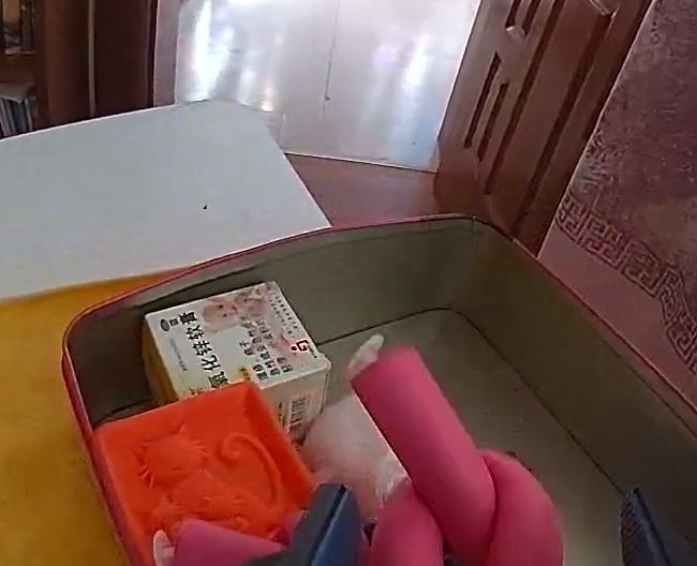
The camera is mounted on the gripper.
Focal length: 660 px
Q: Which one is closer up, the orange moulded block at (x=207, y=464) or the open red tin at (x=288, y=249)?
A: the orange moulded block
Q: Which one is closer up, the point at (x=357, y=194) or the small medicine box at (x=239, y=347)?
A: the small medicine box at (x=239, y=347)
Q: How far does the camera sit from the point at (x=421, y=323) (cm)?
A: approximately 29.1 cm
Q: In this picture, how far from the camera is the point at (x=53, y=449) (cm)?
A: approximately 22.4 cm
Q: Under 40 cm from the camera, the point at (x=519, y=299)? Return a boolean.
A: true
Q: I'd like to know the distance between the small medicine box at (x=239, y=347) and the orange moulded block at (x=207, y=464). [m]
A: approximately 0.047 m
